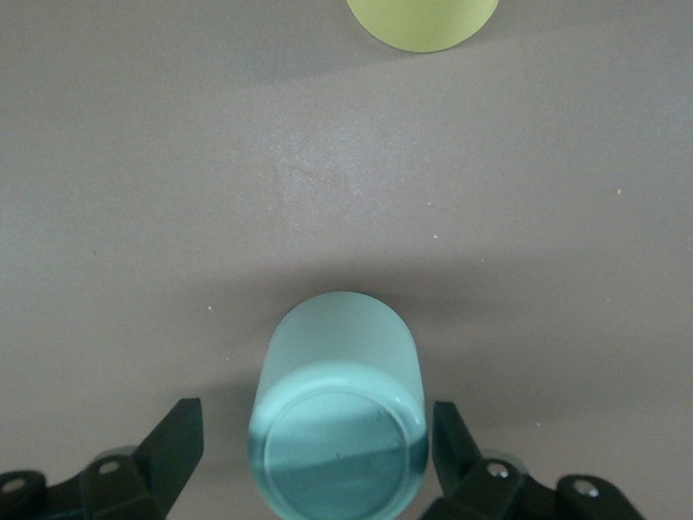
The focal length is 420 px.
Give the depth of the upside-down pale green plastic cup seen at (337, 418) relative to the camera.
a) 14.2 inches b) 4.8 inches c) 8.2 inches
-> b
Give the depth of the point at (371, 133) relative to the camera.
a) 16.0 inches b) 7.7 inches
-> b
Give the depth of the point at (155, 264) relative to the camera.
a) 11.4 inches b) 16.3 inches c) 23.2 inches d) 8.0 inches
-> d
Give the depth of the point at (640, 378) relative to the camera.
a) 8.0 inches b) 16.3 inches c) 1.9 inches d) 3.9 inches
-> a
